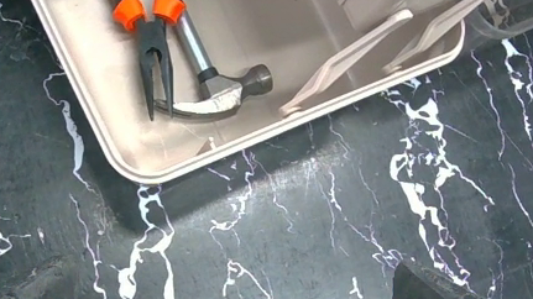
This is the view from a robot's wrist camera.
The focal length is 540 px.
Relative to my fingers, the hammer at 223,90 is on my left.
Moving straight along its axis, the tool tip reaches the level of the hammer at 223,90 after 8in.
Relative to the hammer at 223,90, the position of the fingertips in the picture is lower.
